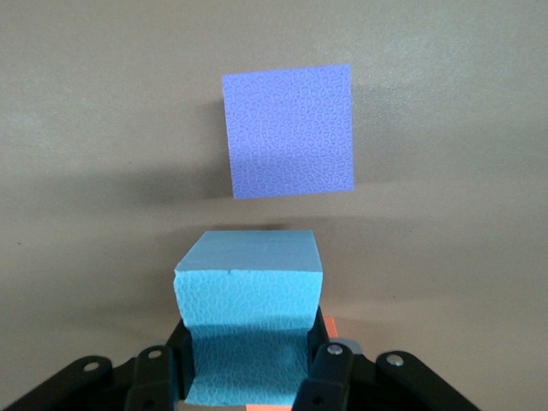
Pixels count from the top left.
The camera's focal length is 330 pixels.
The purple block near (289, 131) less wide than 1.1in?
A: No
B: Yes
A
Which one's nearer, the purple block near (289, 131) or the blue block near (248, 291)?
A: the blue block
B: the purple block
A
